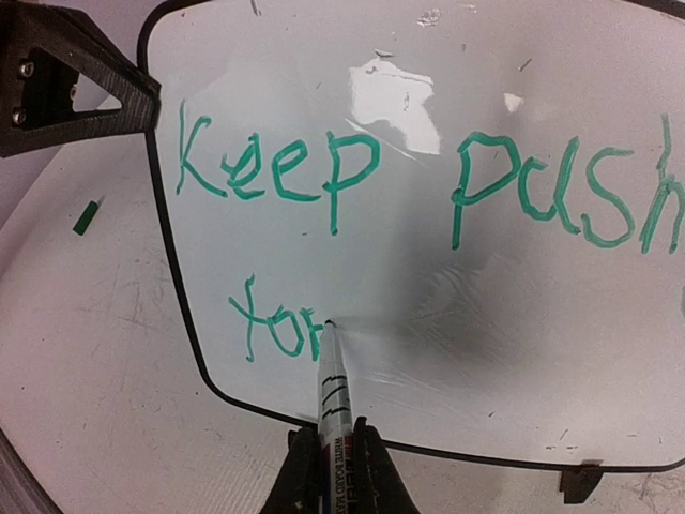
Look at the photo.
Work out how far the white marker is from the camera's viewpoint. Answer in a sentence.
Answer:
From where the picture was taken, the white marker is about 104mm away.
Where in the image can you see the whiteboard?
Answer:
(514, 354)
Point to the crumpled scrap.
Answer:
I'd need a view that shows the crumpled scrap, and this one doesn't.
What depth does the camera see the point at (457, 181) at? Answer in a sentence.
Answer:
Looking through the camera, the point at (457, 181) is about 109mm away.
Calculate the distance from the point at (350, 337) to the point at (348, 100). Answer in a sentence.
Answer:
From the point at (350, 337) to the point at (348, 100) it is 93mm.
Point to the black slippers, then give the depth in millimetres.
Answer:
I'd need a view that shows the black slippers, and this one doesn't.
